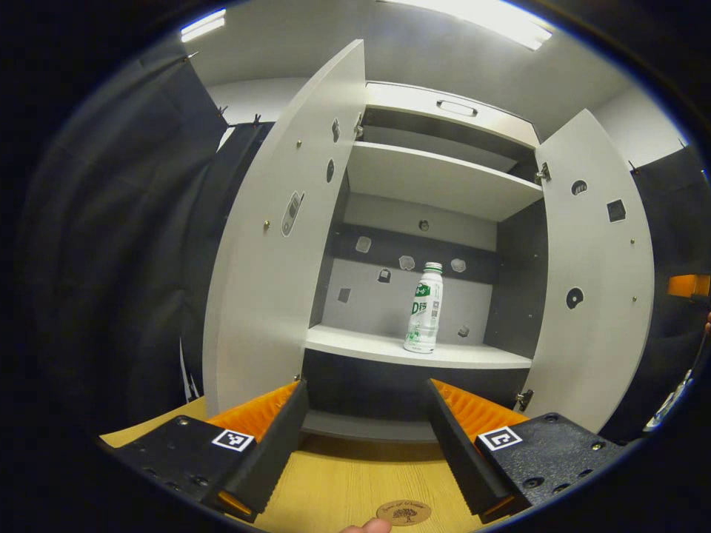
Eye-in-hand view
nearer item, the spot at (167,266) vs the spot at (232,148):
the spot at (167,266)
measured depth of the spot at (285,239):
23.4cm
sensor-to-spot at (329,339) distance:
45.4cm
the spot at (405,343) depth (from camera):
46.5cm
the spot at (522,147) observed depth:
45.5cm
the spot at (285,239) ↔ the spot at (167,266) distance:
78.1cm
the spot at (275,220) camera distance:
20.1cm
